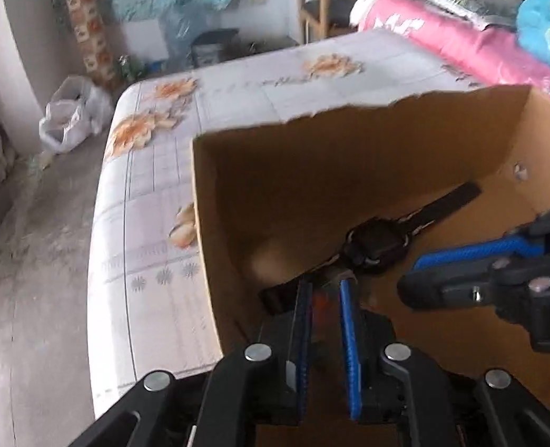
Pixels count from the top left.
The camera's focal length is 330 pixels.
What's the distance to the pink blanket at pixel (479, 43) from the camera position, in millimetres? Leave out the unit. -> 451
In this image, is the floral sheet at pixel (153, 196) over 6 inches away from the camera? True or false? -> true
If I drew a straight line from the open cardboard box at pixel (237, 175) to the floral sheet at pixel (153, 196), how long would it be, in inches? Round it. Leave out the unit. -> 6
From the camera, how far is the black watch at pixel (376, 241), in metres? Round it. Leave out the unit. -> 0.24
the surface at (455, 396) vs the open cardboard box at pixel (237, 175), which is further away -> open cardboard box at pixel (237, 175)
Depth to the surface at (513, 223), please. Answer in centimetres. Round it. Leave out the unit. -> 24
